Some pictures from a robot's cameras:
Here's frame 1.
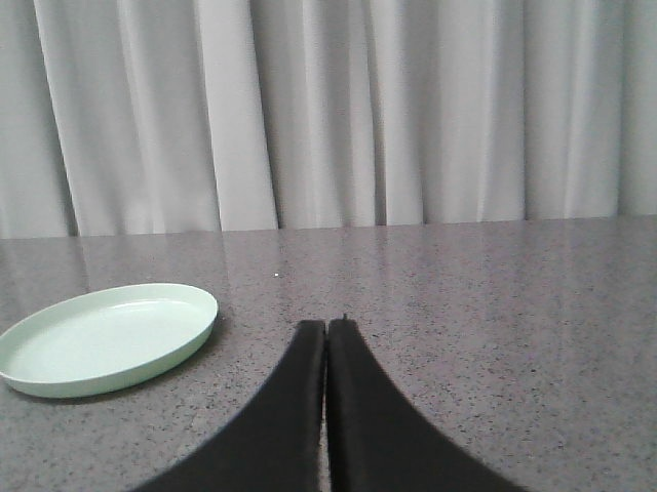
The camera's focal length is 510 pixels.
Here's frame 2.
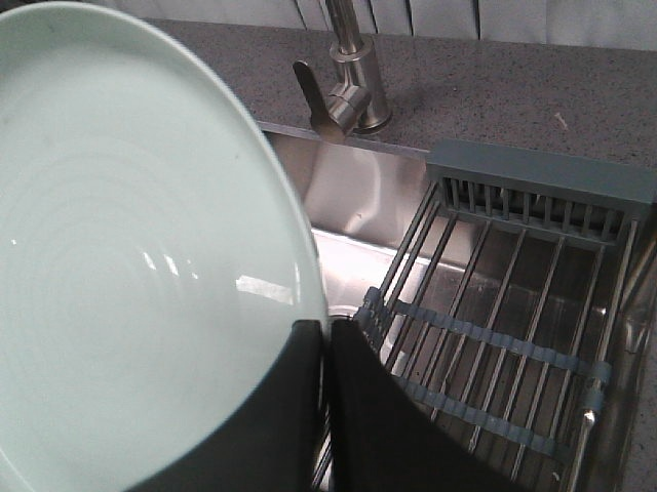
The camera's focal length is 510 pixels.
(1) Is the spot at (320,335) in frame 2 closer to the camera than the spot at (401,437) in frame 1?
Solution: No.
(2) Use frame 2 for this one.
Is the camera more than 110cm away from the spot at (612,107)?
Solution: No.
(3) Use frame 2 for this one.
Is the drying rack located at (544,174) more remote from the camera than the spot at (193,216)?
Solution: Yes.
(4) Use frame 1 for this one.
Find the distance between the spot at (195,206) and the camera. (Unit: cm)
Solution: About 83.2cm.
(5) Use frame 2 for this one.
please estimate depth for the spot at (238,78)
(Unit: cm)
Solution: About 66.5cm.
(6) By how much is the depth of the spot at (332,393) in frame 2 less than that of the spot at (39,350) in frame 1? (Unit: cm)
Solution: 34.1cm.
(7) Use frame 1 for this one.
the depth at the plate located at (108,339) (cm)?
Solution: About 45.6cm.
